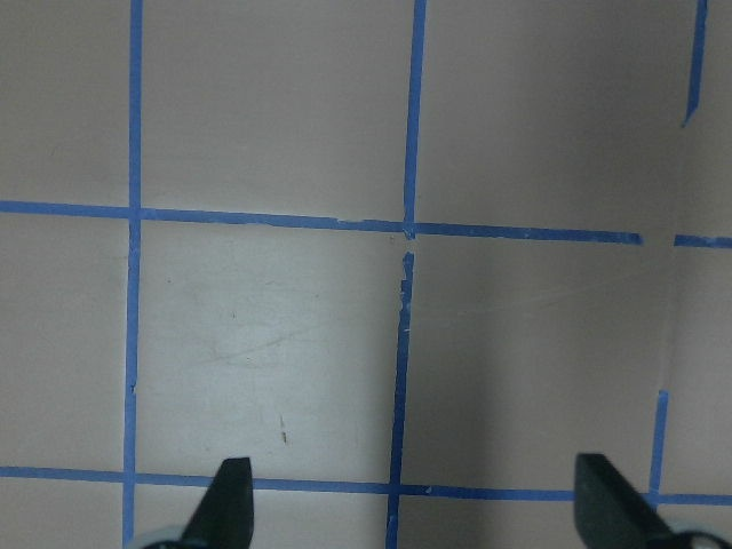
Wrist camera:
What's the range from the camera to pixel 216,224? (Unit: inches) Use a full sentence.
Along the camera's viewing axis, pixel 216,224 is 18.2 inches out.
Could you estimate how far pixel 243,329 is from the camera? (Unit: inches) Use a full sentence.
Seen from the camera, pixel 243,329 lies at a depth of 18.5 inches.
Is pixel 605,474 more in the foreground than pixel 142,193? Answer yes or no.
Yes
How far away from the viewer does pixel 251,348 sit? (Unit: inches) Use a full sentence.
Pixel 251,348 appears at a camera distance of 18.6 inches.
